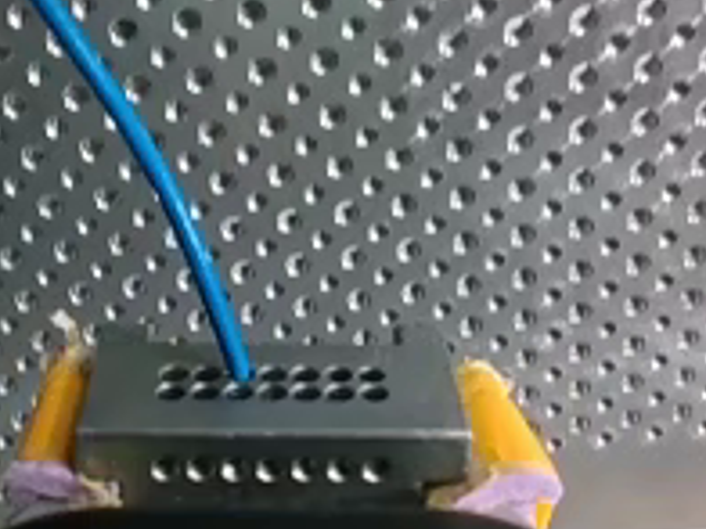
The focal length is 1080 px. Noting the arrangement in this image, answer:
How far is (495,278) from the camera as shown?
399 millimetres

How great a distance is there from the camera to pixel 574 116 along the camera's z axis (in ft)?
1.18

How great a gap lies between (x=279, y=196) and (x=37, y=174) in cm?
8.2

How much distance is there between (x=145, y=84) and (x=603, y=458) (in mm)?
250

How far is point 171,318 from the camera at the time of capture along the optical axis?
399mm

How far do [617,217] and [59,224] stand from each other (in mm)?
194

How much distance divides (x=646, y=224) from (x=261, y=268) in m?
0.14

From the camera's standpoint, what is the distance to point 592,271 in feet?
1.31

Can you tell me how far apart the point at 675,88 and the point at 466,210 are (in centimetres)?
7.8

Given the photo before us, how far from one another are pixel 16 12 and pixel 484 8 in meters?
0.14

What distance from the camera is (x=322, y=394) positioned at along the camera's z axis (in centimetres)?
11.7

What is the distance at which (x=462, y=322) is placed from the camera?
0.41 meters

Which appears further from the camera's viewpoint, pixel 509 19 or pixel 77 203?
pixel 77 203

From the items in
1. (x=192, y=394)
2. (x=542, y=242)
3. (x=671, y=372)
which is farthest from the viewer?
(x=671, y=372)

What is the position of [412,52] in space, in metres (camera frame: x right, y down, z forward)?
(0.019, -0.067, 0.340)

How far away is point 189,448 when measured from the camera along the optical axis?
0.11m

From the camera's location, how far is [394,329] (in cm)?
41.3

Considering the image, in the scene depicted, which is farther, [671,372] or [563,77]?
[671,372]

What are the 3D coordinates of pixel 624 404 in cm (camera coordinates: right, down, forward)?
(10.7, 5.6, 44.5)

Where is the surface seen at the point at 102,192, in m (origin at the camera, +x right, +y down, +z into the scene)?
(-0.086, -0.025, 0.366)

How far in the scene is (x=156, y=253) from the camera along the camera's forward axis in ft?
1.25

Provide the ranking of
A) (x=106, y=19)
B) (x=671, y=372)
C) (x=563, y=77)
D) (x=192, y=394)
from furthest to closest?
(x=671, y=372)
(x=563, y=77)
(x=106, y=19)
(x=192, y=394)

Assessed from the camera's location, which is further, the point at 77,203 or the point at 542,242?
the point at 542,242
